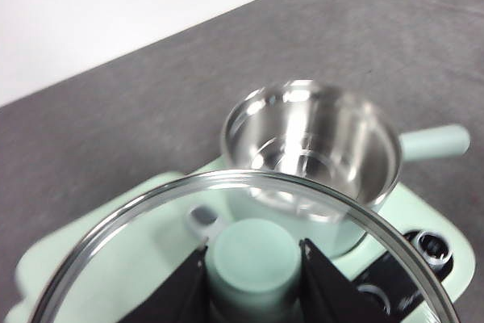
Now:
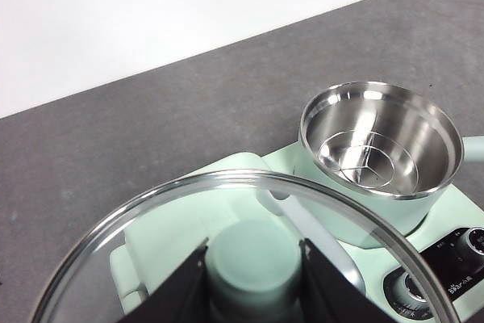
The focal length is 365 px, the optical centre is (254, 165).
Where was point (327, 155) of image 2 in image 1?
[260, 167]
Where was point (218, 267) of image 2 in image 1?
moved
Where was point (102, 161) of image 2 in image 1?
[6, 197]
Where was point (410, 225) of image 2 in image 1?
[355, 238]
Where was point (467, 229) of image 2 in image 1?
[417, 233]
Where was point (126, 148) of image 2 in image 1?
[35, 178]
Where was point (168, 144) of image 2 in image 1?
[86, 167]
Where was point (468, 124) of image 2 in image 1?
[410, 110]
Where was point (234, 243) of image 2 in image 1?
moved
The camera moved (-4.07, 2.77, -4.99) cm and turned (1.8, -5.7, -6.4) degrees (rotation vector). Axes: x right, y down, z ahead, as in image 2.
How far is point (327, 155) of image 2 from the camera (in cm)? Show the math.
Match in image 1: (260, 167)
Lens distortion: small
Without the rotation = (260, 167) rotated by (-1.8, 5.7, 6.4) degrees = (296, 181)
Shift in x = 296 − 327 = -31 px
Pixels from centre = 296 − 254 = 42 px
Depth = (focal length × move right − pixels from centre × move ahead) / shift = (365 × (-4.07) − 42 × (-4.99)) / (-31) = (-1485.55 − (-209.58)) / (-31) = -1275.97 / (-31) = 41.2 cm
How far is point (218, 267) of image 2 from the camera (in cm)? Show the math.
Match in image 1: it moved, so can't triangulate
Estimated depth ≈ 9.7 cm
